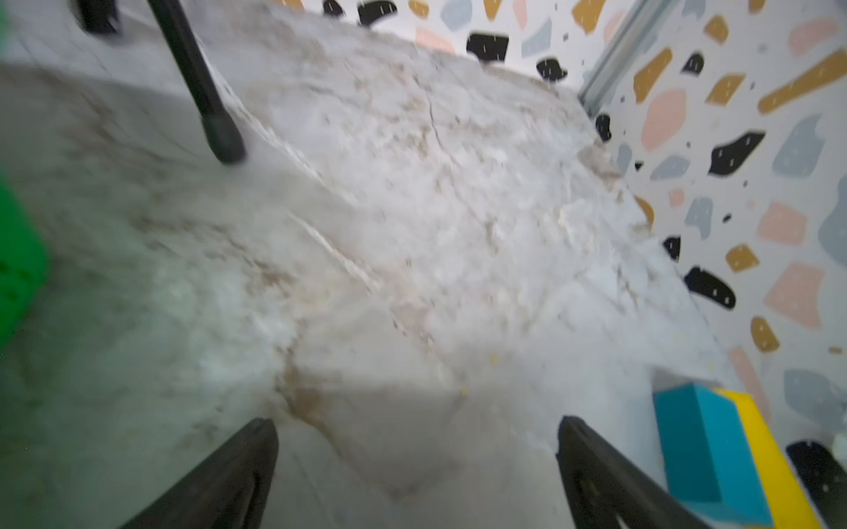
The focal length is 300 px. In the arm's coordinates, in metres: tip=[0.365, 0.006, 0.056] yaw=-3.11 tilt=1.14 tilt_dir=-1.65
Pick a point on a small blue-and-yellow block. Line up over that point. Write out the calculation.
Small blue-and-yellow block: pixel (715, 449)
Where the gripper would land: (396, 451)
Error right in the picture ≈ 0.144 m
Error up in the picture ≈ 0.003 m
Picture right, in the arm's axes = (cos(yaw), sin(yaw)) = (cos(-3.11), sin(-3.11)) = (-1.000, -0.032)
Picture up, in the arm's axes = (-sin(yaw), cos(yaw)) = (0.032, -1.000)
Move = error right · picture right + error up · picture up = 0.144 · (-1.000, -0.032) + 0.003 · (0.032, -1.000) = (-0.144, -0.008) m
New position = tip + move = (0.365, 0.006) + (-0.144, -0.008) = (0.221, -0.002) m
Length of the move = √((-0.144)² + (-0.008)²) = 0.144 m
Lined up to begin with (within 0.02 m)? 0.144 ≥ 0.02, so no
